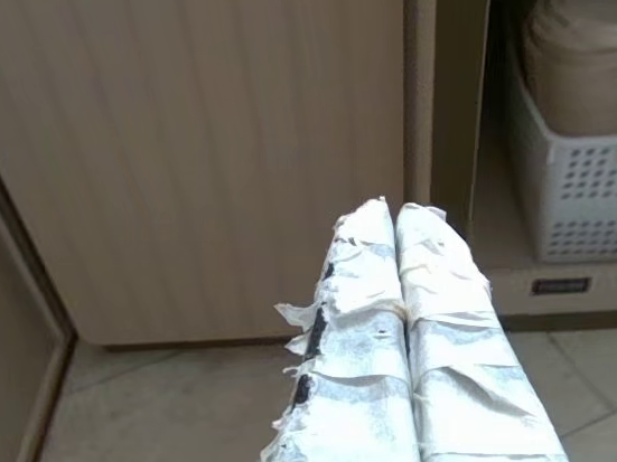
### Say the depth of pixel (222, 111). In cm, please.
69.3 cm

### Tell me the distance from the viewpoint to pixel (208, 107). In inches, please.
27.1 in

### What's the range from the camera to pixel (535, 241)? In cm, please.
92.5 cm

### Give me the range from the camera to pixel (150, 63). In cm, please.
65.7 cm

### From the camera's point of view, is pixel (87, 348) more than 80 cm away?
Yes

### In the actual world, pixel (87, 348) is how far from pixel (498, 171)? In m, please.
0.620 m

